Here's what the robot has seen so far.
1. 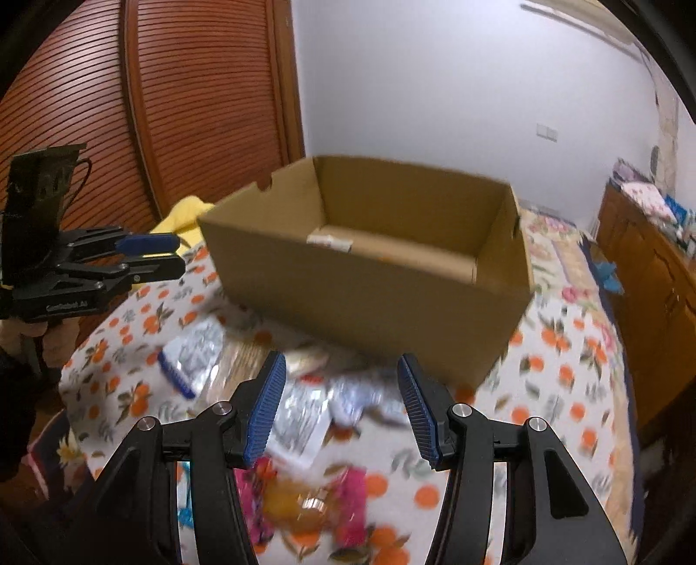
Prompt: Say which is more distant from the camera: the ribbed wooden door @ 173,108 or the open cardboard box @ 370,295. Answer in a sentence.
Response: Of the ribbed wooden door @ 173,108 and the open cardboard box @ 370,295, the camera is farther from the ribbed wooden door.

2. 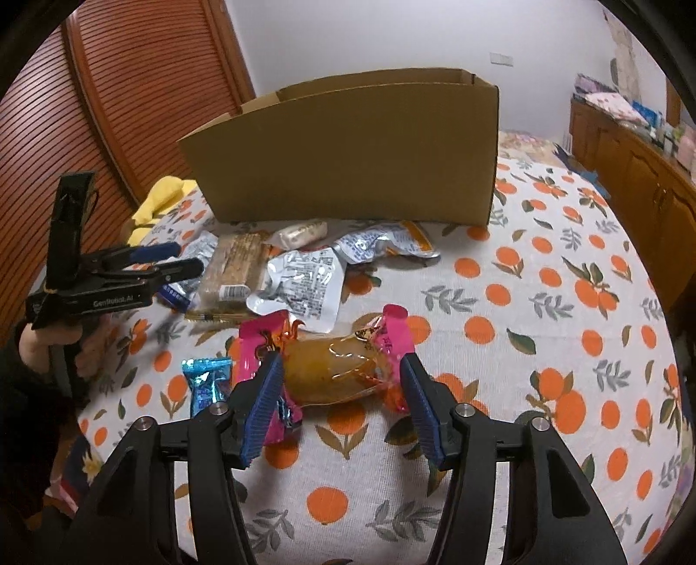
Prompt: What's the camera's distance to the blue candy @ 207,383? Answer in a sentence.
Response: The blue candy @ 207,383 lies at roughly 14.5 centimeters from the camera.

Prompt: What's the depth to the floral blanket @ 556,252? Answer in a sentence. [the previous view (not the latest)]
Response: The floral blanket @ 556,252 has a depth from the camera of 81.9 centimeters.

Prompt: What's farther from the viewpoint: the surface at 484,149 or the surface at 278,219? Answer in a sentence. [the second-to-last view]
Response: Given the surface at 484,149 and the surface at 278,219, the farther one from the lens is the surface at 484,149.

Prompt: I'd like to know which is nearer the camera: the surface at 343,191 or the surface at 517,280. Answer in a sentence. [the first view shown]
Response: Looking at the surface at 343,191 and the surface at 517,280, the camera sits closer to the surface at 517,280.

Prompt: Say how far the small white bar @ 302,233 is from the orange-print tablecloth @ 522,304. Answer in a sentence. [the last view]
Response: The 3D distance between the small white bar @ 302,233 and the orange-print tablecloth @ 522,304 comes to 17.6 centimeters.

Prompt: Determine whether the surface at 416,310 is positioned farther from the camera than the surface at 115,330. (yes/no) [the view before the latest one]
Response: no

